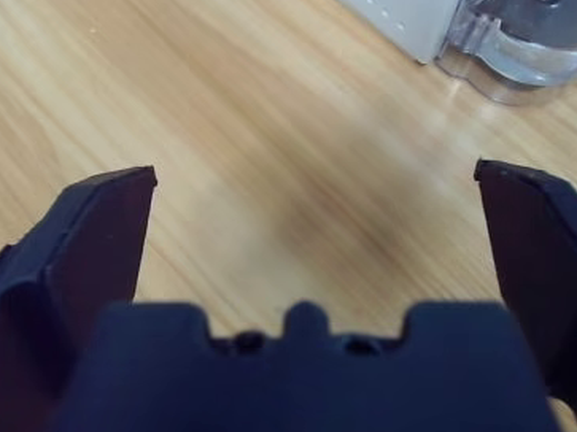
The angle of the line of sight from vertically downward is 13 deg.
